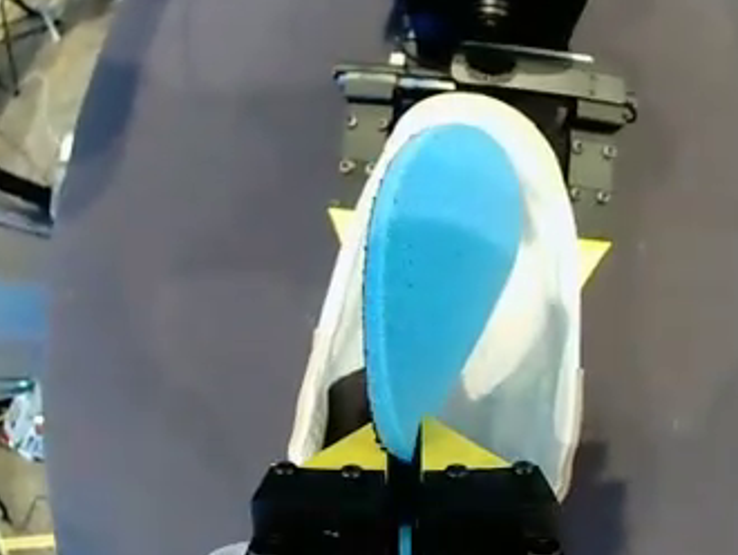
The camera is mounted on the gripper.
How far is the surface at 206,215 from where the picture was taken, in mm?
281 mm
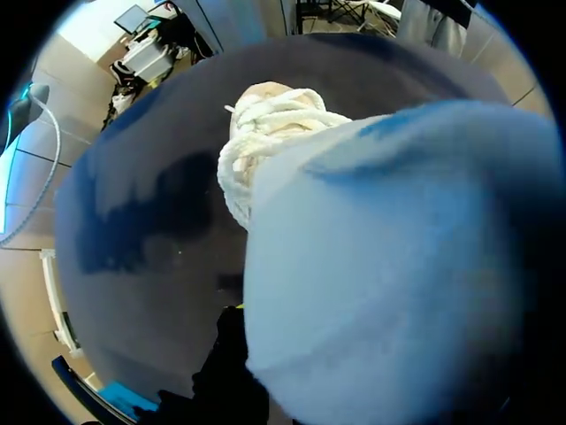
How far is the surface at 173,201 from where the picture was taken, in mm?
195 mm
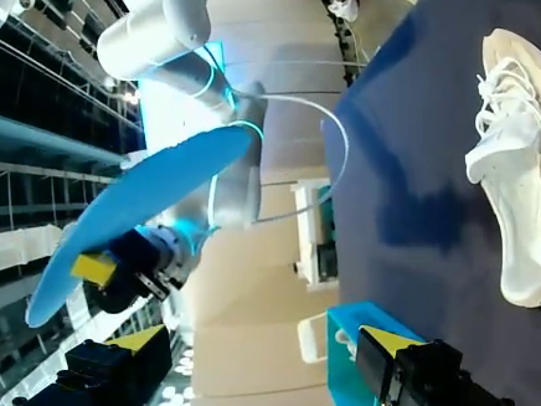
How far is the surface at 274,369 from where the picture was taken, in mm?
2172 mm
